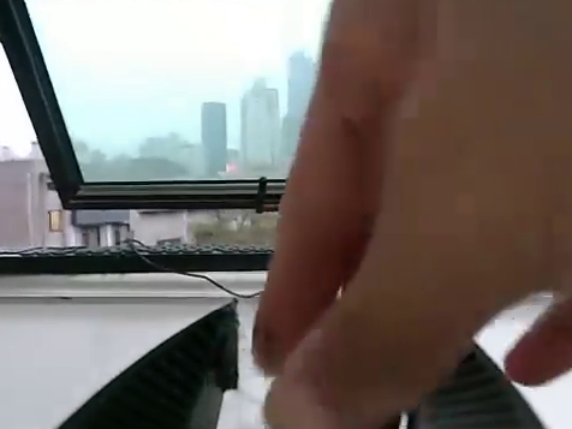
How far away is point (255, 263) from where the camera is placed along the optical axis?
67.5 cm

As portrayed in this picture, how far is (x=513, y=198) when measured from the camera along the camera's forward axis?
7.2 centimetres

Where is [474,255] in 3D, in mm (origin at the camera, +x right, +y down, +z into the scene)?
(26, 6, 76)

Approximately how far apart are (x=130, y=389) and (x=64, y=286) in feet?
2.042

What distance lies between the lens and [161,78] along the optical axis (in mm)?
728

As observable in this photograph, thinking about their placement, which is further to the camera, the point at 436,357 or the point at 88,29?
the point at 88,29

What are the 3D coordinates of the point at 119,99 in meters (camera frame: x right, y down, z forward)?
(-0.228, -0.158, 0.743)

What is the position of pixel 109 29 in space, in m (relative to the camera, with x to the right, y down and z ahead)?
(-0.218, -0.229, 0.674)

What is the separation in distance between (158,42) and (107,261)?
284 mm

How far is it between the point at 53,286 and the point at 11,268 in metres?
0.061

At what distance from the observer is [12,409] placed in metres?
0.683

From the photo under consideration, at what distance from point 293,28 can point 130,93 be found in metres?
0.237

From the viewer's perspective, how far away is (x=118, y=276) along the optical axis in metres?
0.666

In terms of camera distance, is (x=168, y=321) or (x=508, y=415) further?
(x=168, y=321)

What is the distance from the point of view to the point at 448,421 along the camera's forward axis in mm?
88

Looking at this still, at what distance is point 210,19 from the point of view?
679mm

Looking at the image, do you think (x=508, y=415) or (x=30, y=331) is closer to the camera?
(x=508, y=415)

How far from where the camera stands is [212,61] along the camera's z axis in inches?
28.29

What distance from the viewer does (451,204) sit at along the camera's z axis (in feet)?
0.250

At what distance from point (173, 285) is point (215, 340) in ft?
1.841

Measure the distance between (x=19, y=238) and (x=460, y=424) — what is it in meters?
0.862
